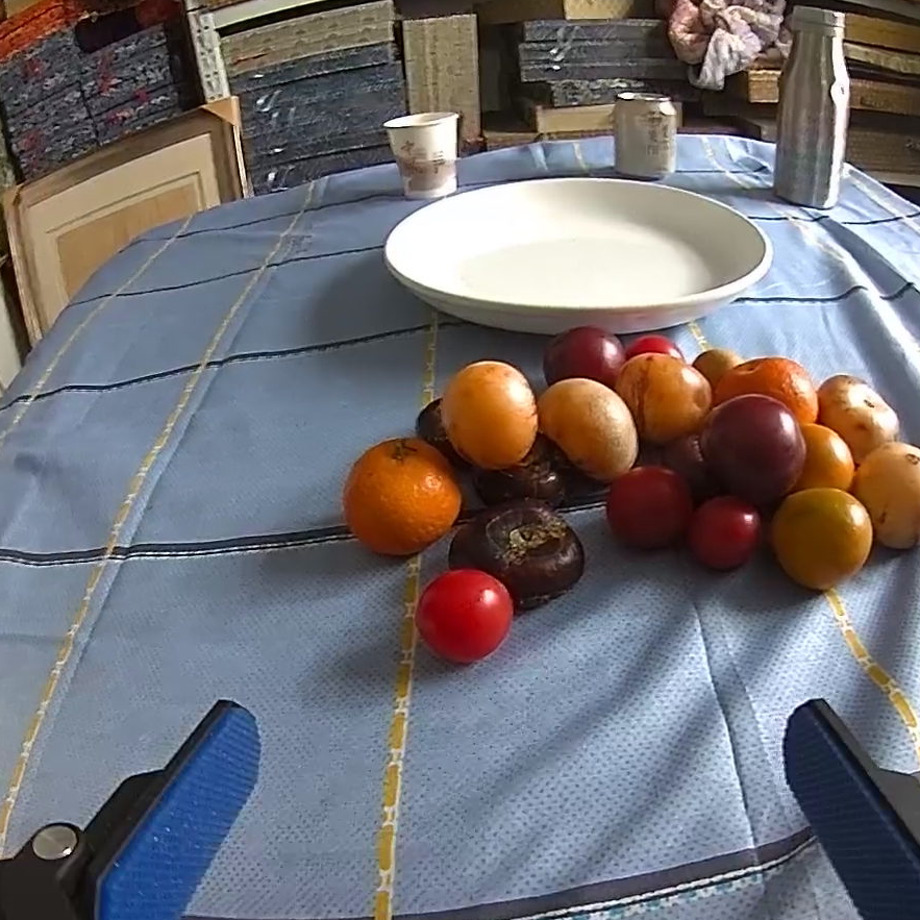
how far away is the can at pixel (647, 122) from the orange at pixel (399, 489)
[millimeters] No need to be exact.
535 mm

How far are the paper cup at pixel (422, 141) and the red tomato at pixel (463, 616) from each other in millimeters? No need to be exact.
534 mm

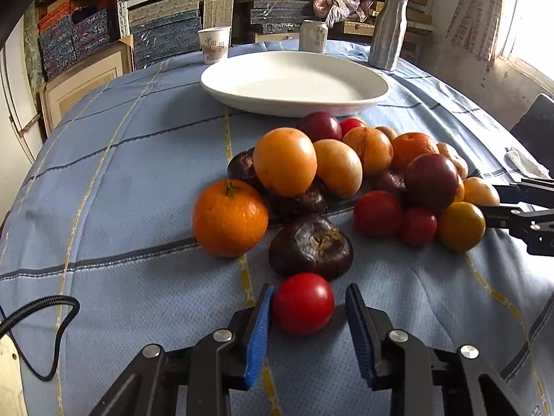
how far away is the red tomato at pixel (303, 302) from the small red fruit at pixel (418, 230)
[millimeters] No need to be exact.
93 mm

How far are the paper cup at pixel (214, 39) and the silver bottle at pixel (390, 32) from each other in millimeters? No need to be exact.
384 mm

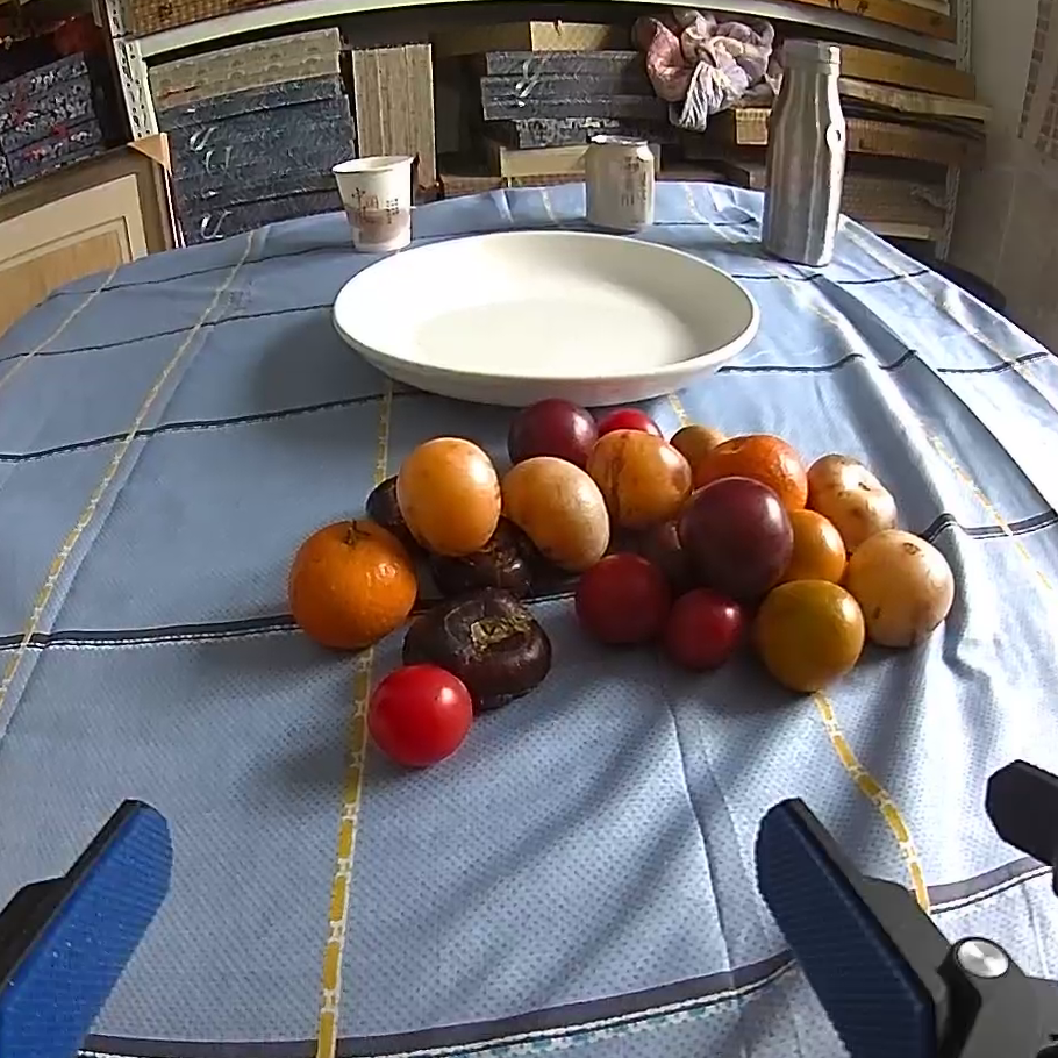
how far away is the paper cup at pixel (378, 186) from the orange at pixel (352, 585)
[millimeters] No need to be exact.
480 mm

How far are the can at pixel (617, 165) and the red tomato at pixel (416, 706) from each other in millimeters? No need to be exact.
577 mm

